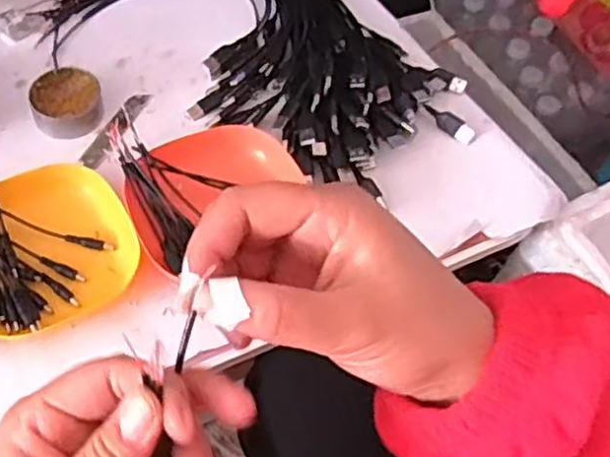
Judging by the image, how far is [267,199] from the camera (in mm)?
269

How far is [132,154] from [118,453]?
0.341 metres

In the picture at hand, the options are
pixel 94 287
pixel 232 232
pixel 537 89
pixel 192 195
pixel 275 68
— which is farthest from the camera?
pixel 537 89

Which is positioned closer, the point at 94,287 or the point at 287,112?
the point at 94,287

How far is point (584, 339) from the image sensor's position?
0.290m

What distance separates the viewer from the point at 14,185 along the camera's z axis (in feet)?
1.745

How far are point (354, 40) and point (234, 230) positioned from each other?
443mm

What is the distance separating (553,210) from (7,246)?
439mm

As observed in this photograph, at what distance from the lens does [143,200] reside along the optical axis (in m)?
0.545

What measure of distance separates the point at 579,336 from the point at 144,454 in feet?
0.560

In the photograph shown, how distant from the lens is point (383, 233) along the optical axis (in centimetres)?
27.9

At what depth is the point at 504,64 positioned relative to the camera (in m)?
1.129

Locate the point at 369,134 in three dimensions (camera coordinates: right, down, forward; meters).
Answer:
(0.050, -0.080, 0.608)

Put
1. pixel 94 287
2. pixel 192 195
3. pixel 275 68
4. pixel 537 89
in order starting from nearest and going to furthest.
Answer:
pixel 94 287, pixel 192 195, pixel 275 68, pixel 537 89

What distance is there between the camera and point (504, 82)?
3.706 feet

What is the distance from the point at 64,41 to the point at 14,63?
0.056 m

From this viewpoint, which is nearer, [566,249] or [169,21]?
[566,249]

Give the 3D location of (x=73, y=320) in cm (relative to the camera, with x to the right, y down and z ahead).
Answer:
(-17.4, 6.9, 50.4)

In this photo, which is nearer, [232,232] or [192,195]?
[232,232]

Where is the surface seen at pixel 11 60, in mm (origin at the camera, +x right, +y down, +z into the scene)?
(-287, -165, 642)

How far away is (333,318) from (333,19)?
1.586 ft

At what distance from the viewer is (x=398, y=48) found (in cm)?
68.0

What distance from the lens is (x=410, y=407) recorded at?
31.3cm
